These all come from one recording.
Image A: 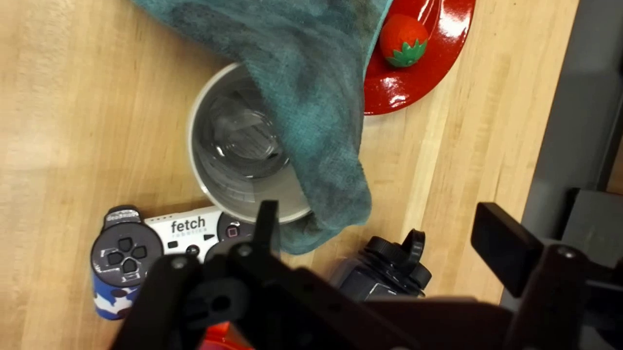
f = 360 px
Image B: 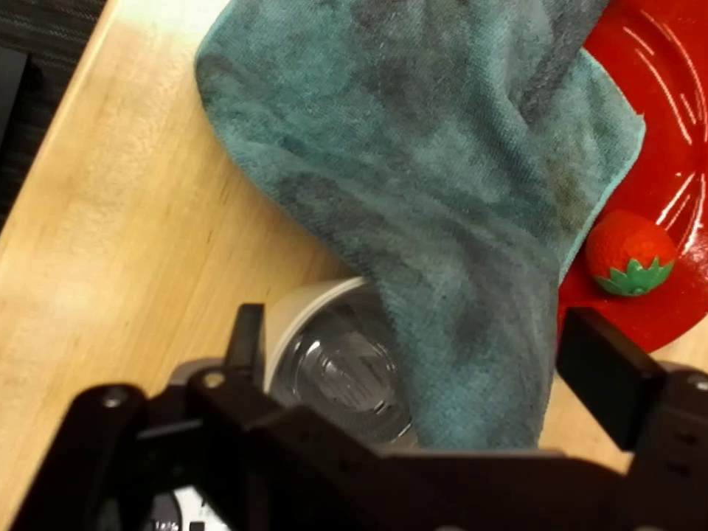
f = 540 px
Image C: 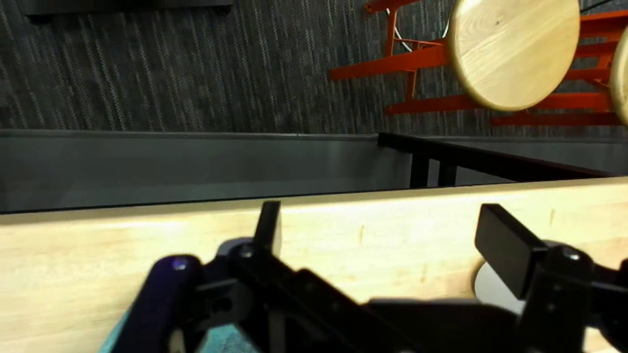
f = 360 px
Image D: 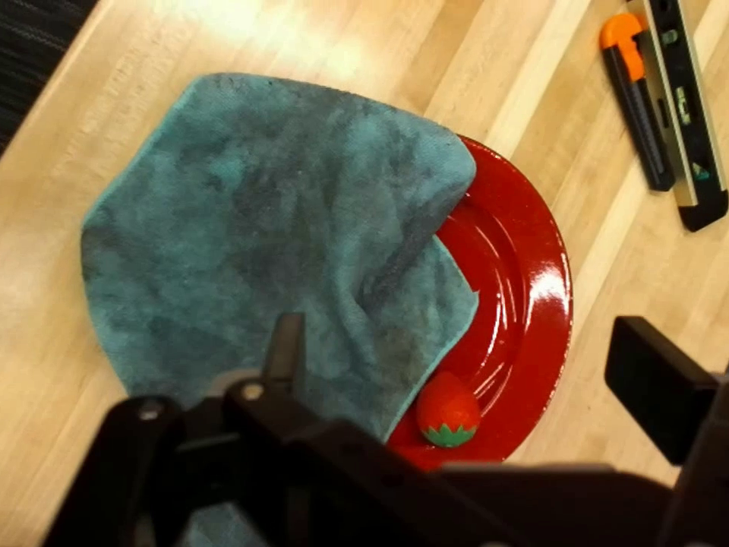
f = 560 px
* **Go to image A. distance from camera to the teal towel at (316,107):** 0.189 m.
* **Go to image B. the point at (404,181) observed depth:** 0.271 m.
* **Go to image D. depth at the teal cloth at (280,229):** 0.340 m.
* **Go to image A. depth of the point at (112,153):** 0.284 m.
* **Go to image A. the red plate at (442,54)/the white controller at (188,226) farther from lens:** The red plate.
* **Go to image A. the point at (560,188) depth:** 2.017 m.
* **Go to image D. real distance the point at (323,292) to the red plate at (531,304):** 0.169 m.
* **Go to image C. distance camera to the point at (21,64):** 1.073 m.
